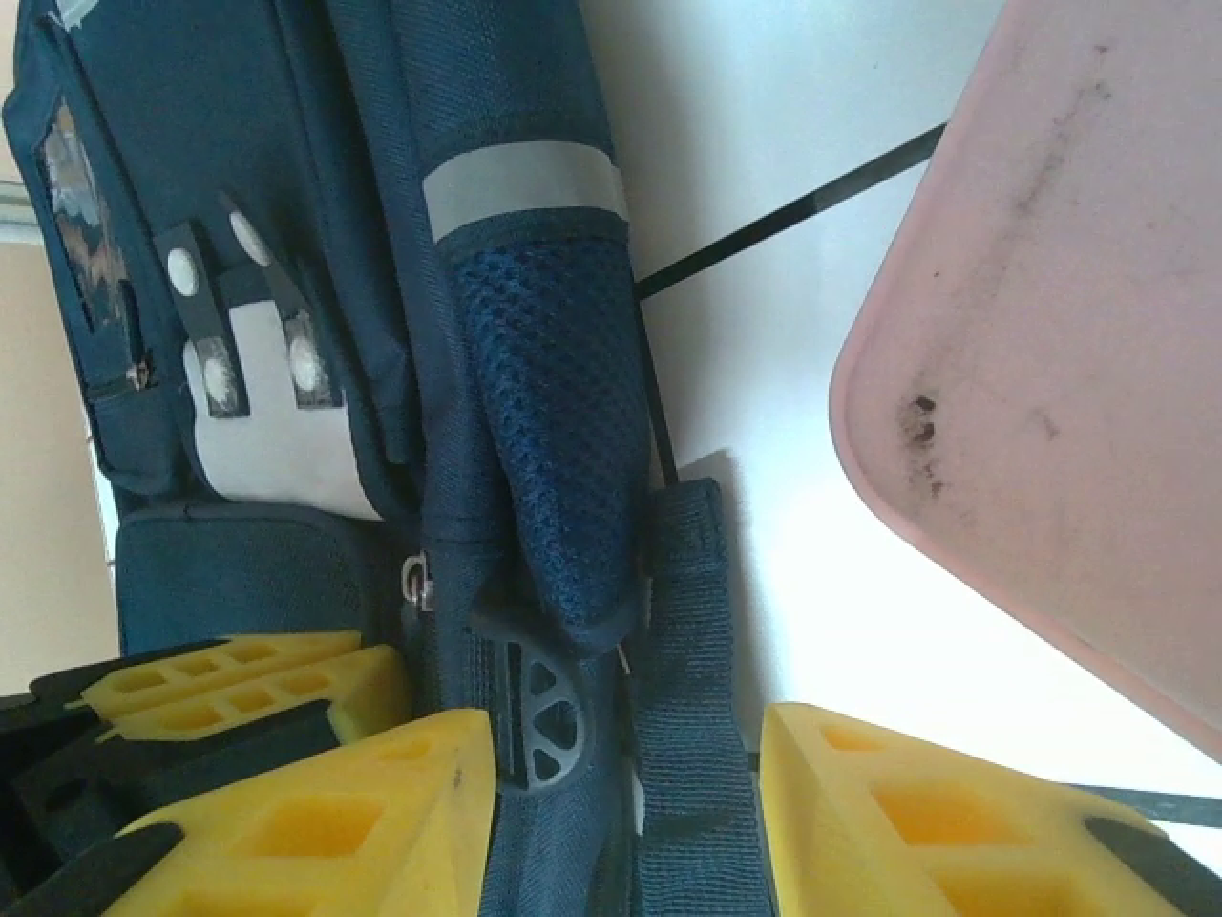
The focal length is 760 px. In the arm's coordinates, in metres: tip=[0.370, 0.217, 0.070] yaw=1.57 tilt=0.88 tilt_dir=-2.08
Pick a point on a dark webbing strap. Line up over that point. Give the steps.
Dark webbing strap: pixel (692, 650)
Where the gripper would land: (864, 638)
Offset right in the picture: about -0.031 m
Offset up in the picture: about -0.006 m
Picture right, in the arm's axes = (cos(yaw), sin(yaw)) = (cos(1.57), sin(1.57)) = (0.001, 1.000)
Picture up, in the arm's axes = (-sin(yaw), cos(yaw)) = (-1.000, 0.001)
Move = offset right * picture right + offset up * picture up = -0.031 * (0.001, 1.000) + (-0.006) * (-1.000, 0.001) = (0.006, -0.031) m
New position = tip + move = (0.370, 0.217) + (0.006, -0.031) = (0.376, 0.186) m
Length of the move = sqrt(0.006^2 + (-0.031)^2) = 0.032 m
Lined up before the move (within 0.02 m)? 0.032 >= 0.02, so no
